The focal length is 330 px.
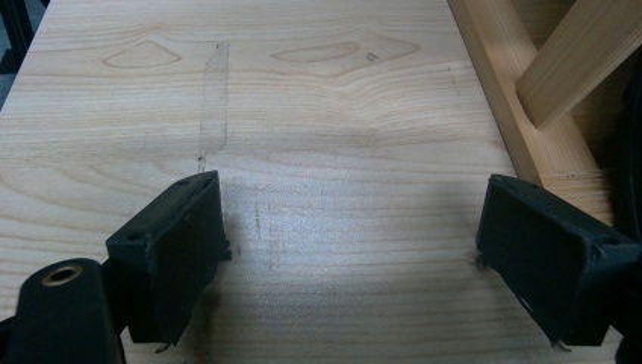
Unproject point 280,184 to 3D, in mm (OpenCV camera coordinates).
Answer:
(-13, 1, 110)

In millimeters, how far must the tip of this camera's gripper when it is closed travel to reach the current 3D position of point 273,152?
32

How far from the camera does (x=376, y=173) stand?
112 millimetres

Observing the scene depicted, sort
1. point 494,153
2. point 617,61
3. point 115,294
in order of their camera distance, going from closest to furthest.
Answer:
point 115,294 < point 617,61 < point 494,153

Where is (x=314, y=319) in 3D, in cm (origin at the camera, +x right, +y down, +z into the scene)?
(-0.2, 3.8, 9.1)

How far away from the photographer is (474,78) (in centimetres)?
13.1

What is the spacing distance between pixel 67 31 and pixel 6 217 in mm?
88

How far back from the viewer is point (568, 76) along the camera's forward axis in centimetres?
9.4

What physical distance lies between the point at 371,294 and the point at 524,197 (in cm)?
4.7

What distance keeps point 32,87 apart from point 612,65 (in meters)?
0.194

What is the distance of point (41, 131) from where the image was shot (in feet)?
0.392

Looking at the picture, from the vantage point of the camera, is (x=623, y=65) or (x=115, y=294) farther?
(x=623, y=65)

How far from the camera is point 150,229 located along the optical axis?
0.202 feet

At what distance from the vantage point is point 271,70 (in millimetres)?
133

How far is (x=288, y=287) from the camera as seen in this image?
9.5 cm

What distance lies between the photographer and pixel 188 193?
0.076 m

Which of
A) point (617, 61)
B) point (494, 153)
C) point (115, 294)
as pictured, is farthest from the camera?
point (494, 153)

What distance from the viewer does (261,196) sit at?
108 mm

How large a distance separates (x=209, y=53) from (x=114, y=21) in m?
0.050

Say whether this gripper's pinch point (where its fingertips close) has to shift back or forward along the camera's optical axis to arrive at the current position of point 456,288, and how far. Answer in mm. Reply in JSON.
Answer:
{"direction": "back", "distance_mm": 19}

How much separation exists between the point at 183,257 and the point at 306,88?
0.270ft

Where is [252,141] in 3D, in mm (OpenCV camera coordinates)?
(-25, -14, 117)

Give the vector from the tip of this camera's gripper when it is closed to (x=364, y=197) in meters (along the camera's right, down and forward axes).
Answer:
(0.004, -0.002, -0.006)

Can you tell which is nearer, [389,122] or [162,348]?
[162,348]

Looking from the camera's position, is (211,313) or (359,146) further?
(359,146)

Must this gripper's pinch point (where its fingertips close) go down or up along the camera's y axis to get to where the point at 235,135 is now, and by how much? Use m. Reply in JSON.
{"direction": "up", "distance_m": 0.024}

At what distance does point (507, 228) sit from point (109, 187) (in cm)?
12.0
